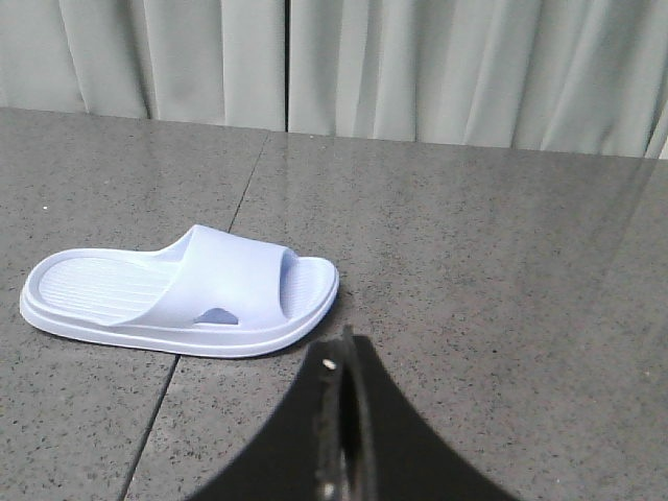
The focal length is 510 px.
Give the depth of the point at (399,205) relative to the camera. approx. 588 millimetres
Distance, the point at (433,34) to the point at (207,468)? approx. 584 millimetres
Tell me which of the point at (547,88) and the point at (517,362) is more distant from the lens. the point at (547,88)
